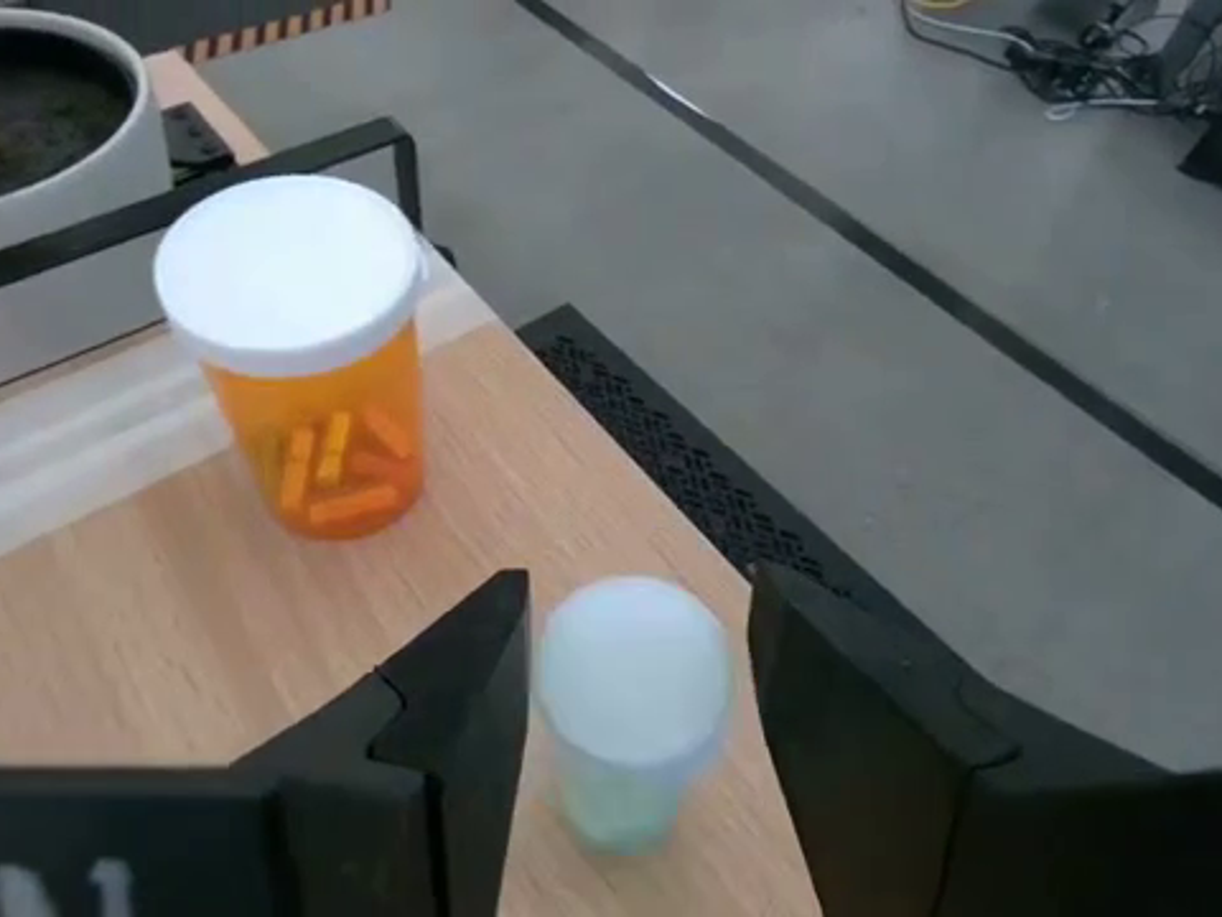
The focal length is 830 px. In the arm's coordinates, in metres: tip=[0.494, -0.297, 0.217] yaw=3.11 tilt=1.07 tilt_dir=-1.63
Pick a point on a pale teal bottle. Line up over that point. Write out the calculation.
Pale teal bottle: at (630, 689)
Spot straight below the gripper: (606, 773)
Error right in the image: about -0.003 m
Error up in the image: about -0.017 m (measured parallel to the ground, though from here the point appears above the landing spot)
Image right, in the arm's axes = (cos(yaw), sin(yaw)) = (cos(3.11), sin(3.11)) = (-1.000, 0.032)
Image up, in the arm's axes = (-sin(yaw), cos(yaw)) = (-0.032, -1.000)
Move = error right * image right + error up * image up = -0.003 * (-1.000, 0.032) + (-0.017) * (-0.032, -1.000) = (0.004, 0.017) m
New position = tip + move = (0.494, -0.297) + (0.004, 0.017) = (0.498, -0.280) m
Length of the move = sqrt(0.004^2 + 0.017^2) = 0.017 m
Lined up to begin with (within 0.02 m)? 0.017 < 0.02, so yes
